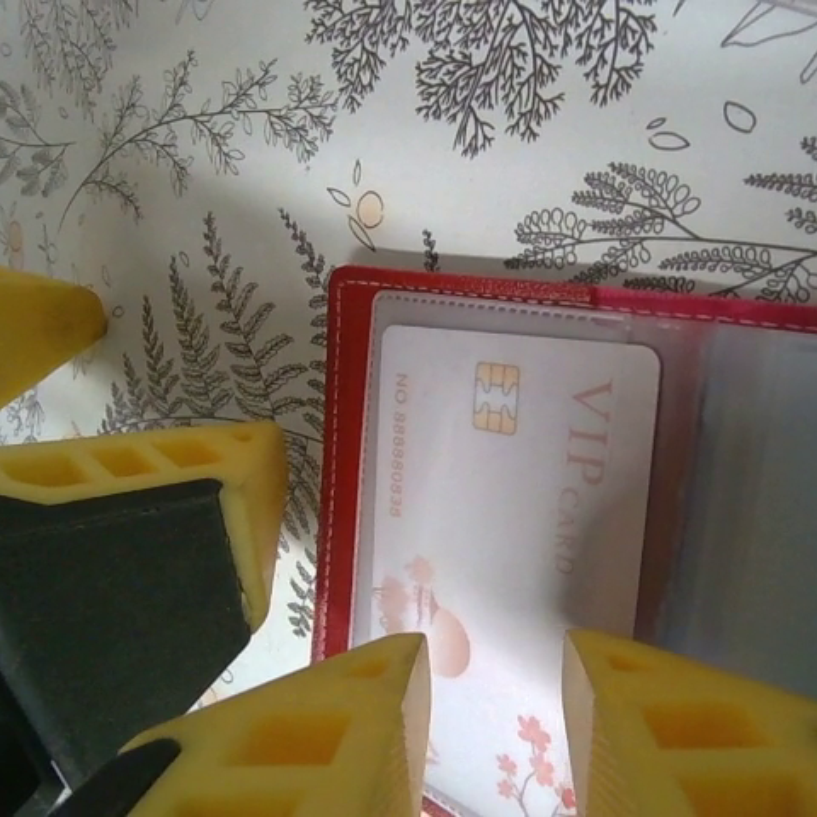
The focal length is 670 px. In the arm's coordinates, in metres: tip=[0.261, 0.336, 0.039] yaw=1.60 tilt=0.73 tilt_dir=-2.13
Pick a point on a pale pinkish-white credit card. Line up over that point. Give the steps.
Pale pinkish-white credit card: pixel (514, 438)
Where the gripper would land: (568, 616)
Offset right in the picture ≈ -0.010 m
Offset up in the picture ≈ 0.029 m
Picture right, in the arm's axes = (cos(yaw), sin(yaw)) = (cos(1.60), sin(1.60)) = (-0.029, 1.000)
Picture up, in the arm's axes = (-sin(yaw), cos(yaw)) = (-1.000, -0.029)
Move = offset right × picture right + offset up × picture up = -0.010 × (-0.029, 1.000) + 0.029 × (-1.000, -0.029) = (-0.029, -0.011) m
Target = tip + move = (0.261, 0.336) + (-0.029, -0.011) = (0.232, 0.325) m
Length of the move = √((-0.029)² + (-0.011)²) = 0.031 m
Already lined up (within 0.02 m)? 0.031 ≥ 0.02, so no
